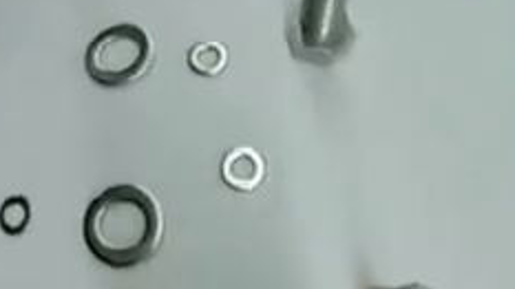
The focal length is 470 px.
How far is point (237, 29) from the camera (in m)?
0.219
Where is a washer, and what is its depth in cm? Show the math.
Location: (120, 195)
Edges: (123, 184), (123, 265)
Size in pixels = 265 - 184 = 81 px
Physical size ≈ 3.5 cm
Depth = focal length · physical size / size in pixels = 470 · 3.5 / 81 = 20.3 cm
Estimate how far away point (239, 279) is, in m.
0.186
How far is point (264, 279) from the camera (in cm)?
18.6
